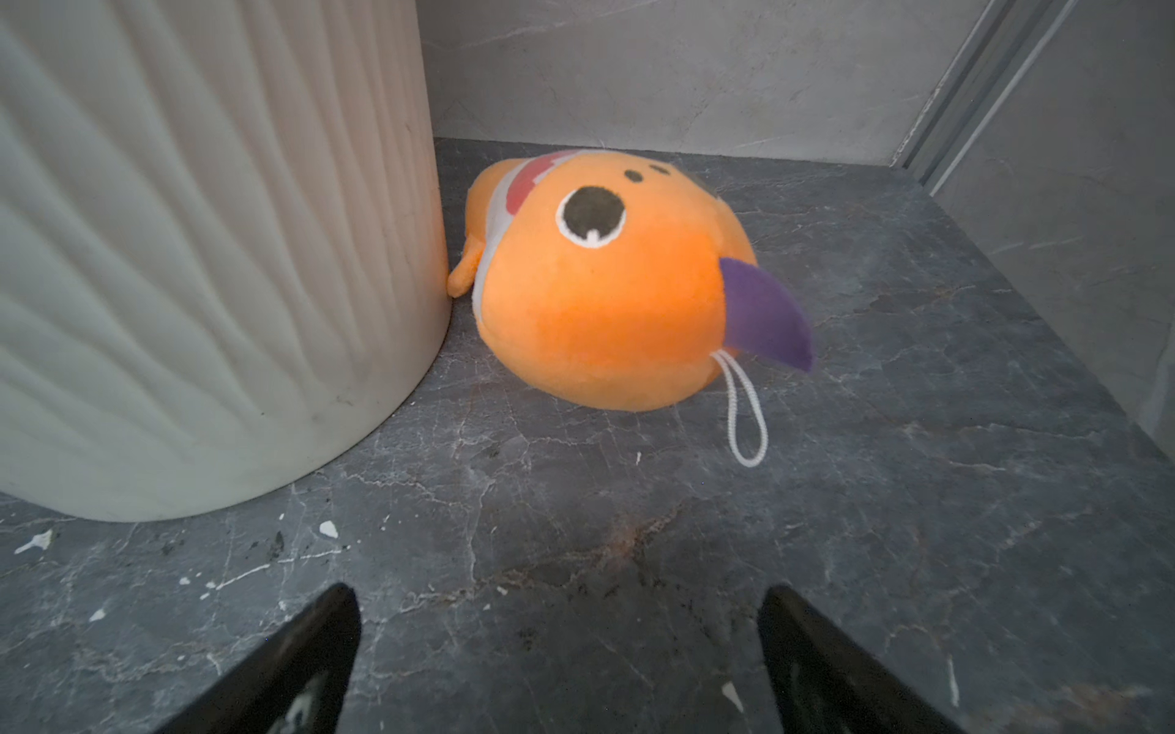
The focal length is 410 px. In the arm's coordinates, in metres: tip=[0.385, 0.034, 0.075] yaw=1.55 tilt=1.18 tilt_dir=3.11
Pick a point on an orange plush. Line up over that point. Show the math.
Orange plush: pixel (609, 287)
Going straight down, the gripper lands at: (549, 652)
Offset right in the image ≈ 0.016 m
Offset up in the image ≈ 0.080 m
Image right, in the arm's axes = (cos(yaw), sin(yaw)) = (cos(1.55), sin(1.55)) = (0.021, 1.000)
Image up, in the arm's axes = (-sin(yaw), cos(yaw)) = (-1.000, 0.021)
Move = offset right × image right + offset up × image up = 0.016 × (0.021, 1.000) + 0.080 × (-1.000, 0.021) = (-0.080, 0.018) m
Target = tip + move = (0.385, 0.034) + (-0.080, 0.018) = (0.305, 0.052) m
Length of the move = √((-0.080)² + 0.018²) = 0.082 m
Already lined up (within 0.02 m)? 0.082 ≥ 0.02, so no
